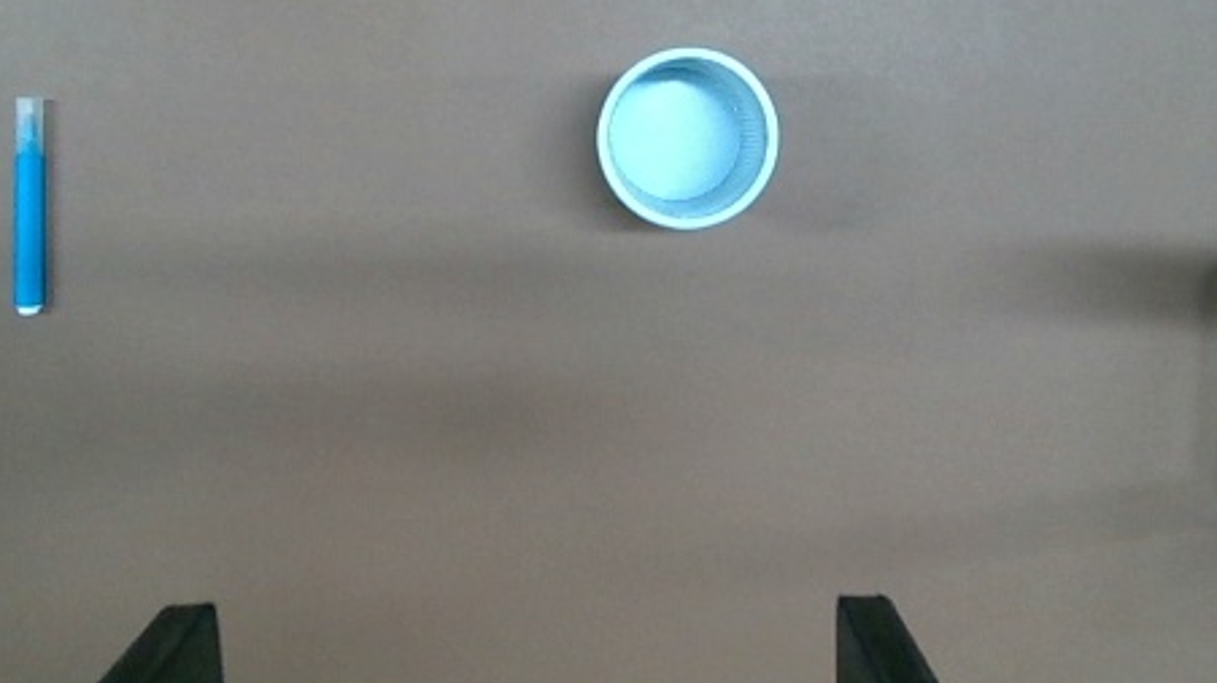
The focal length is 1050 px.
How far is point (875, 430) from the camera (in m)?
0.630
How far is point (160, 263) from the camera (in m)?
0.636
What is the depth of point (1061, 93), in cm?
60.2
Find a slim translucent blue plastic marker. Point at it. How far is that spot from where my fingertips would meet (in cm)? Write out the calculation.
Where the fingertips would meet: pixel (531, 616), depth ≈ 16.4 cm
Slim translucent blue plastic marker: pixel (33, 139), depth ≈ 62.5 cm
Ahead = object depth - fingertip depth = 62.5 - 16.4 = 46.1 cm
Right of the fingertips ≈ -33.0 cm
Down from the fingertips ≈ -11.8 cm
Total distance = √(ahead² + right² + down²) = √(46.1² + (-33.0)² + (-11.8)²) = 57.9 cm
